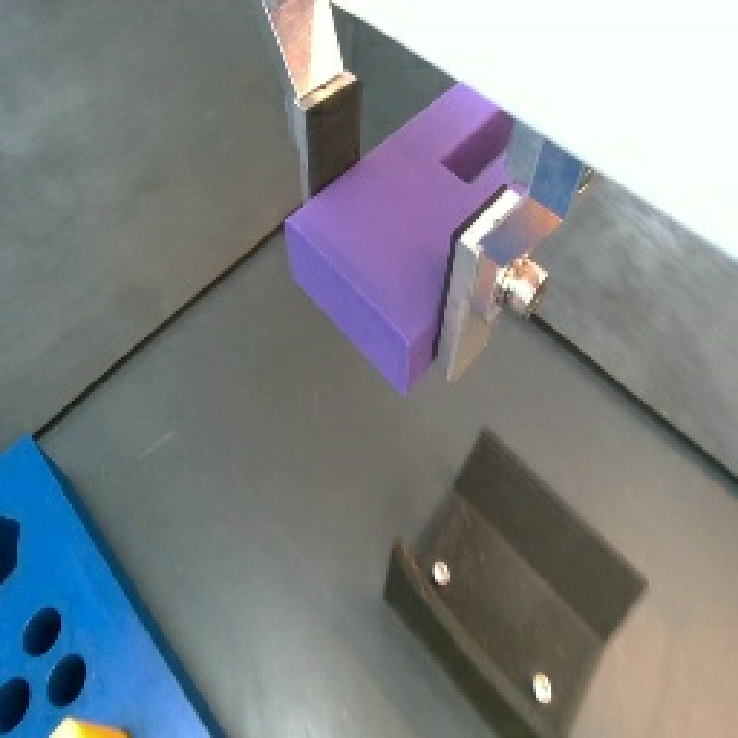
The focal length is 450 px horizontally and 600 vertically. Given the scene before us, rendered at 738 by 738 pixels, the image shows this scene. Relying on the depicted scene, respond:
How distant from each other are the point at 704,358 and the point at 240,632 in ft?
1.199

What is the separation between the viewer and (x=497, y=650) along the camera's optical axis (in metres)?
0.278

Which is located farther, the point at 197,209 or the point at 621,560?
the point at 197,209

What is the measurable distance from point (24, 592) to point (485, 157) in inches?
11.43

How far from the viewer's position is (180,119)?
0.383 meters

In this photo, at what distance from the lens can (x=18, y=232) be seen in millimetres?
326

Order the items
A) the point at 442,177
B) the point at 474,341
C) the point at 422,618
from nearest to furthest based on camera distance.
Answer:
the point at 474,341 → the point at 442,177 → the point at 422,618

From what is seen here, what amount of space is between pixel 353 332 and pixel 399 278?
0.067 feet

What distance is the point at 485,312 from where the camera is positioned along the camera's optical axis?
116 mm

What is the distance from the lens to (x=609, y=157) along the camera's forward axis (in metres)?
0.068

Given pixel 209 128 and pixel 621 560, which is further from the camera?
pixel 209 128

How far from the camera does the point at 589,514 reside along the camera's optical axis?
1.065 ft

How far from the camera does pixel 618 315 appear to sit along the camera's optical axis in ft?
1.192

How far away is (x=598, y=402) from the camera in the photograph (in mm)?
367

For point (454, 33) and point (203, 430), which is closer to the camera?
point (454, 33)

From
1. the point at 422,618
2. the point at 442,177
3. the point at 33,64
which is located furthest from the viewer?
the point at 33,64

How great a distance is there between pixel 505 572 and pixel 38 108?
0.414 metres

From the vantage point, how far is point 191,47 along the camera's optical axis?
38.4 cm

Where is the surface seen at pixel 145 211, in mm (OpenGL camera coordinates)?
(-178, 100, -372)

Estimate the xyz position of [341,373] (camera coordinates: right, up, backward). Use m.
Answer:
(-0.015, -0.001, -0.375)

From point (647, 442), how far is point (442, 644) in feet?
0.705

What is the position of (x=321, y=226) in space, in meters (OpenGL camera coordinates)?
(-0.012, 0.034, -0.142)

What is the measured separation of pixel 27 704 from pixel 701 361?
47.2cm
